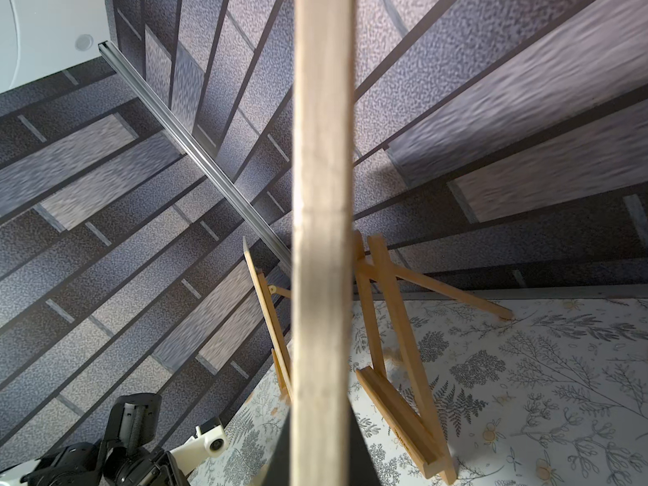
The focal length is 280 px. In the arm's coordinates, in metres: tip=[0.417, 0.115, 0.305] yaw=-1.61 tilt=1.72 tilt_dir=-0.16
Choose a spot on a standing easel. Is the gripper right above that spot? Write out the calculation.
Standing easel: at (400, 420)
Spot straight below the gripper: below the image
Error right in the image ≈ -0.053 m
Error up in the image ≈ 0.210 m
Image right, in the arm's axes = (cos(yaw), sin(yaw)) = (cos(-1.61), sin(-1.61)) = (-0.039, -0.999)
Image up, in the arm's axes = (-sin(yaw), cos(yaw)) = (0.999, -0.039)
Move = error right × image right + error up × image up = -0.053 × (-0.039, -0.999) + 0.210 × (0.999, -0.039) = (0.212, 0.045) m
New position = tip + move = (0.417, 0.115) + (0.212, 0.045) = (0.629, 0.160) m
Distance to move = √(0.212² + 0.045²) = 0.217 m
Lined up (within 0.02 m)? 0.217 ≥ 0.02, so no
